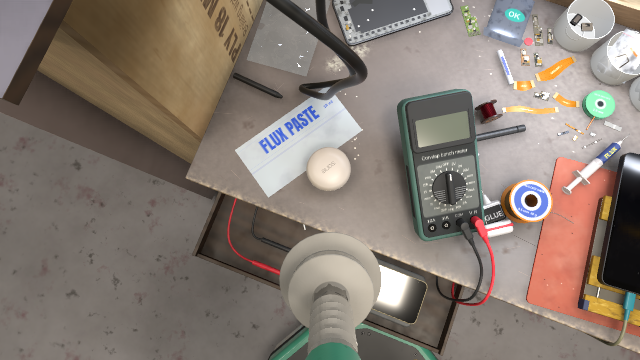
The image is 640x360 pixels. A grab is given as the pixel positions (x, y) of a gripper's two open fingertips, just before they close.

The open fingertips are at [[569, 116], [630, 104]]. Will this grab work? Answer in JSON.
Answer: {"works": true}

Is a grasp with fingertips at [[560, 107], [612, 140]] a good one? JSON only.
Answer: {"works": false, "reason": "misses"}

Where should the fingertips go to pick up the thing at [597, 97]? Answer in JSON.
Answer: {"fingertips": [[571, 89], [623, 122]]}

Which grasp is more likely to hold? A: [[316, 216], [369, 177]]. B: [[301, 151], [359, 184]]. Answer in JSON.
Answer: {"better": "B", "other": "slips"}

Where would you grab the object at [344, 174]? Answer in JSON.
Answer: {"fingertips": [[299, 171], [357, 169]]}

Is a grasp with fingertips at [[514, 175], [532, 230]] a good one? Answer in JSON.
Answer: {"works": true}

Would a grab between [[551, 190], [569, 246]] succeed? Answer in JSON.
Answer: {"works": false, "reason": "slips"}

